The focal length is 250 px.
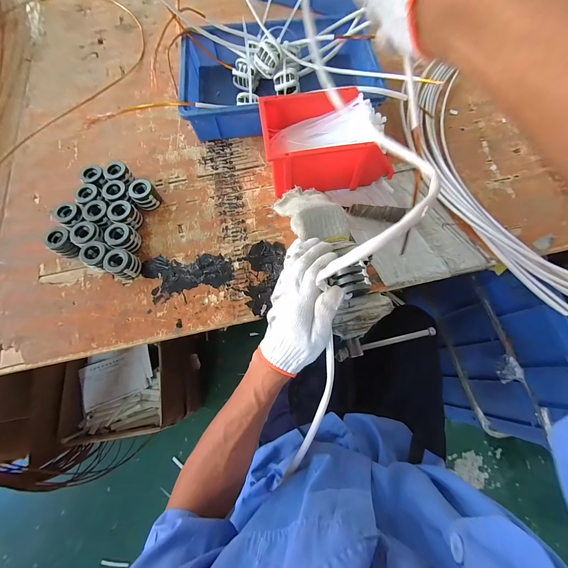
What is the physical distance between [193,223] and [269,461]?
488 millimetres

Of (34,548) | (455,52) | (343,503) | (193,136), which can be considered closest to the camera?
(455,52)

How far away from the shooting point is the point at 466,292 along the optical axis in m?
0.837

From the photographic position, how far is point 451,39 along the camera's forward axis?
0.567ft

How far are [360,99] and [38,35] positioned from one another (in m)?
1.022

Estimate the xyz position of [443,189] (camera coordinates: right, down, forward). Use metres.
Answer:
(0.336, -0.199, 0.535)

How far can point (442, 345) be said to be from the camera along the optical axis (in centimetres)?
102.8

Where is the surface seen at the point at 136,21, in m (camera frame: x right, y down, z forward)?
(-0.460, -0.821, 0.795)

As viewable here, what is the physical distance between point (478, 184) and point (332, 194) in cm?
32.6

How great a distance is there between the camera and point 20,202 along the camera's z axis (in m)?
0.576

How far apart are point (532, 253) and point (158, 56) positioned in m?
0.937

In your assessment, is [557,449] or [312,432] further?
[312,432]

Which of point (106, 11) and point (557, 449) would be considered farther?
point (106, 11)

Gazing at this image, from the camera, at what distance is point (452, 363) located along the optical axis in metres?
1.001

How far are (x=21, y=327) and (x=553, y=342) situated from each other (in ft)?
3.691

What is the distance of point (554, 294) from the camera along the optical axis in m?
0.479

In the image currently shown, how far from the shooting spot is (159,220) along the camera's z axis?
1.776 feet

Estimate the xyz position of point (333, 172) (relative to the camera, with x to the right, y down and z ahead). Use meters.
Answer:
(0.096, -0.216, 0.493)

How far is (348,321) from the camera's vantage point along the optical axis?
33.6cm

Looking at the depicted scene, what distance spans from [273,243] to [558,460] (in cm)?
45.0

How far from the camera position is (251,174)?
1.895ft

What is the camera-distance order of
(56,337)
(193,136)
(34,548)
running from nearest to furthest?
(56,337) → (193,136) → (34,548)
